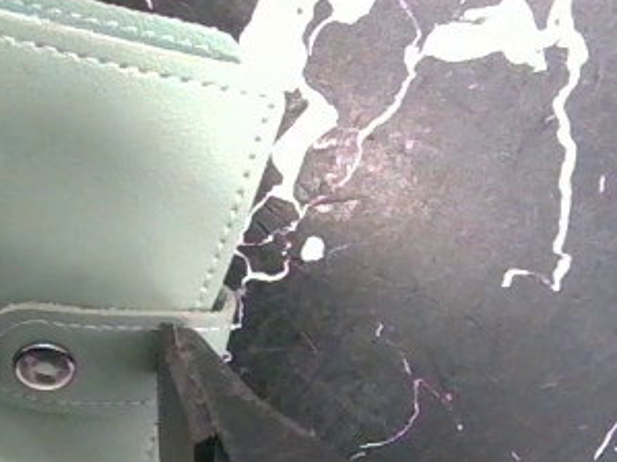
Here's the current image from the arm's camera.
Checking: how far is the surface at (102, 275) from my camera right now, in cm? 13.9cm.
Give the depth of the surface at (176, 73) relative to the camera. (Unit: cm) 12.7cm.
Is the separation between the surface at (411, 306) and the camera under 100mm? No.
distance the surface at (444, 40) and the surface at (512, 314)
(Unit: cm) 5.2cm.
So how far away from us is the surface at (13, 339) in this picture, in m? 0.137m.
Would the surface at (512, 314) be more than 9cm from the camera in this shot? Yes.
